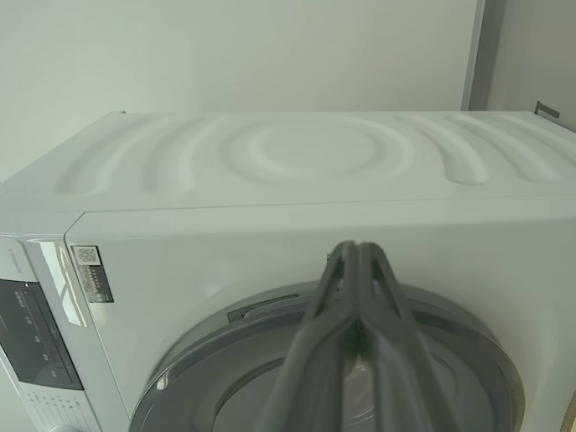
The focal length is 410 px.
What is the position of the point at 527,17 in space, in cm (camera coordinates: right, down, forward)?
(46.2, -38.8, 74.4)

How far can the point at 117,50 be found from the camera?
2.902 ft

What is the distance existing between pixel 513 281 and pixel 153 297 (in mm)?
360

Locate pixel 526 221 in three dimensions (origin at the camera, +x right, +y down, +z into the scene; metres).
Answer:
(0.233, 0.006, 0.382)

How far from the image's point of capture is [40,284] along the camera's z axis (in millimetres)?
392

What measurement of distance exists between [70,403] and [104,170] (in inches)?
10.06

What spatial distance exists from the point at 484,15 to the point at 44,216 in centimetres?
97.3

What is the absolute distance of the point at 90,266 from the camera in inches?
15.05

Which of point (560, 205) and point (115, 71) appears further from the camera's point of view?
point (115, 71)

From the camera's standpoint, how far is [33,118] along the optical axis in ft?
3.057

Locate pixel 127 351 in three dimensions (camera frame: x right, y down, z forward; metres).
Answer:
(-0.157, 0.134, 0.430)

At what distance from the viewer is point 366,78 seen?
0.906m

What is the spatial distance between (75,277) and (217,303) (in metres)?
0.124

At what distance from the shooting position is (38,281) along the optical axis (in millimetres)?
390

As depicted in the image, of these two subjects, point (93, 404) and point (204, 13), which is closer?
point (93, 404)

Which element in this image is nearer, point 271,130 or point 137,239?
point 137,239

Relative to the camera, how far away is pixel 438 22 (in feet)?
2.794

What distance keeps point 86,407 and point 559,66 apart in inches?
33.33

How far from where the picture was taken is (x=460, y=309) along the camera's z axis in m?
0.419

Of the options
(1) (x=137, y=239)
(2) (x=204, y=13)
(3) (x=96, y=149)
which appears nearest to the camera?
(1) (x=137, y=239)

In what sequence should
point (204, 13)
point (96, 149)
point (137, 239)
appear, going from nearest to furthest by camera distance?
point (137, 239) → point (96, 149) → point (204, 13)

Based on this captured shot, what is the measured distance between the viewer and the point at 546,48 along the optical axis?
693 millimetres

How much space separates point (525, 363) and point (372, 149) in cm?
33.3
